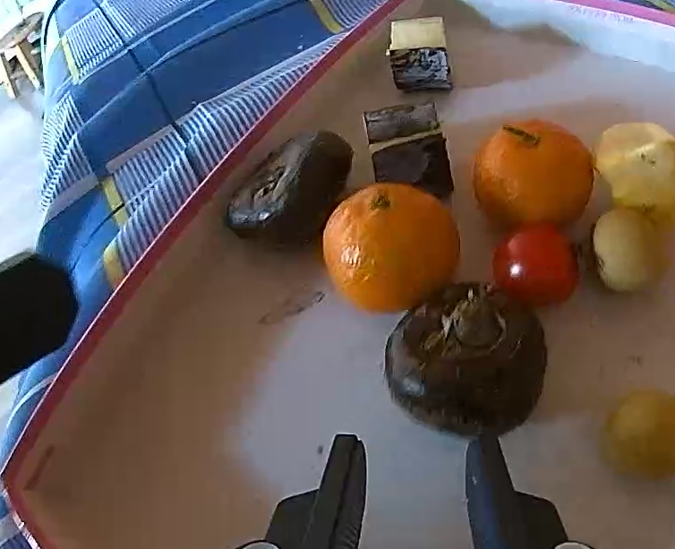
1. Tell me which of the small yellow fruit located at <648, 433> and pixel <319, 0> sits nearer to the lens.
Pretty sure it's the small yellow fruit located at <648, 433>.
2. Quick check: how far is the dark round fruit located at <467, 357> from pixel <210, 216>?
Estimated: 0.114 m.
3. Range to the red tomato located at <536, 263>?
That's 0.150 m.
4. which one is more distant the dark round fruit located at <467, 357> or pixel <133, 237>
It's pixel <133, 237>.
5. Of the two, pixel <512, 459> and pixel <161, 63>, which is closest to the camera?
Going with pixel <512, 459>.
6. I want to know how far pixel <319, 0> is from the red tomato located at <536, 263>.
It's about 0.243 m.
7. Can you tell me whether pixel <210, 216> or pixel <60, 39> is closer to the camera?
Pixel <210, 216>, by the look of it.
